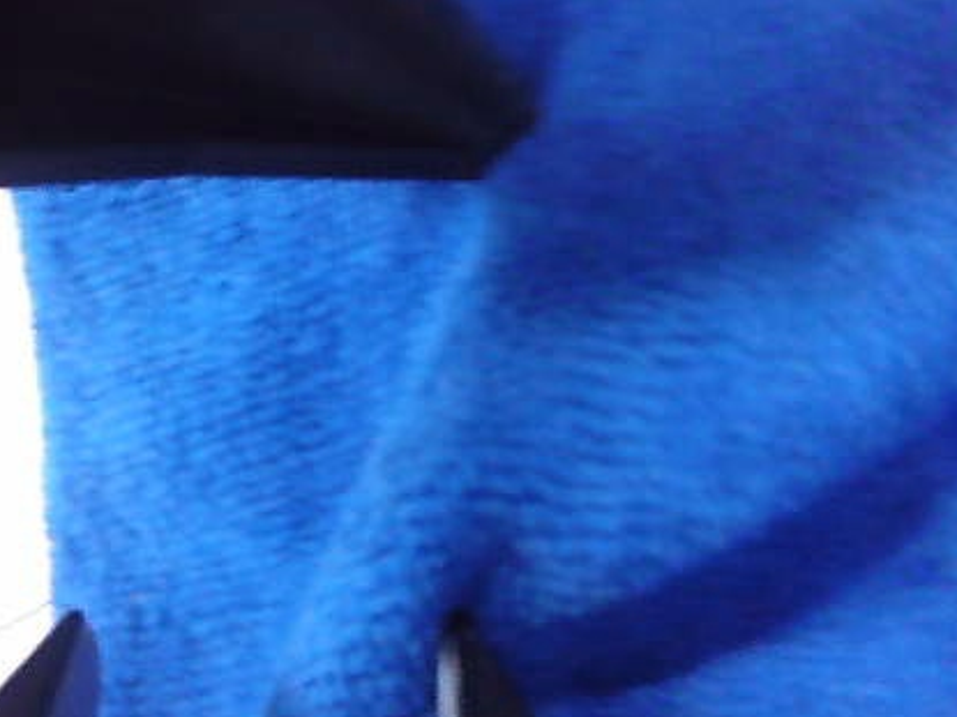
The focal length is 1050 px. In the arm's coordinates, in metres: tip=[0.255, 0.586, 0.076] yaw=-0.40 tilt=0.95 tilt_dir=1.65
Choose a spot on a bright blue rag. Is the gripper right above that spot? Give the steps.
Bright blue rag: pixel (702, 399)
Spot straight below the gripper: (324, 613)
Gap right in the image ≈ 0.035 m
Gap up in the image ≈ 0.020 m
Image right, in the arm's axes = (cos(yaw), sin(yaw)) = (cos(-0.40), sin(-0.40)) = (0.921, -0.389)
Image up, in the arm's axes = (-sin(yaw), cos(yaw)) = (0.389, 0.921)
Move = gap right × image right + gap up × image up = 0.035 × (0.921, -0.389) + 0.020 × (0.389, 0.921) = (0.040, 0.005) m
Target = tip + move = (0.255, 0.586) + (0.040, 0.005) = (0.295, 0.591) m
Distance to move = √(0.040² + 0.005²) = 0.040 m
Lined up (within 0.02 m)? 0.040 ≥ 0.02, so no
